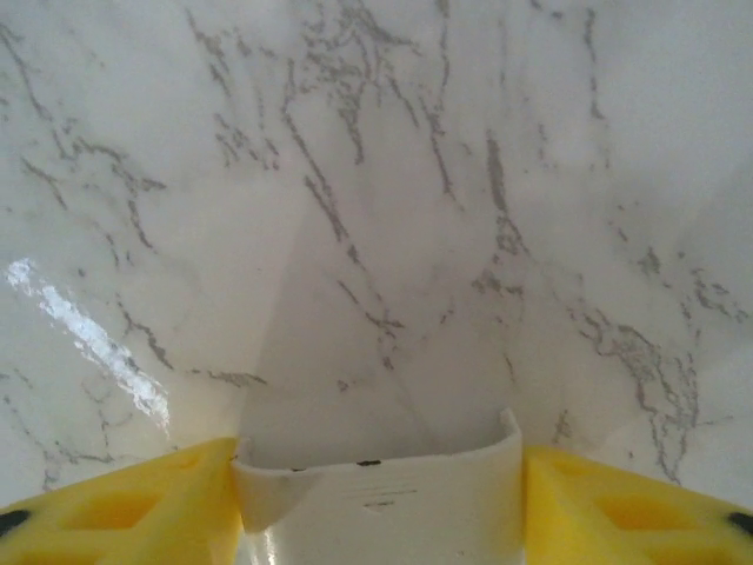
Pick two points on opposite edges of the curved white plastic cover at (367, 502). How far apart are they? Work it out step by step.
True size ≈ 5.1 cm
Edge pixels: (242, 516), (521, 485)
Size in the image = √((521 - 242)² + (516 - 485)²) = 281 px
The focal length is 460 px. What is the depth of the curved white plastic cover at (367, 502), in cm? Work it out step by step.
Distance from the camera = focal length · true size / size in the image = 460 · 5.1 / 281 = 8.3 cm
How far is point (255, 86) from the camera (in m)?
0.075
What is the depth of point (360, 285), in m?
0.084
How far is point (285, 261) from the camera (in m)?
0.083
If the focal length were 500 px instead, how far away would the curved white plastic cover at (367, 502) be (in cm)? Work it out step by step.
Distance from the camera = focal length · true size / size in the image = 500 · 5.1 / 281 = 9.1 cm
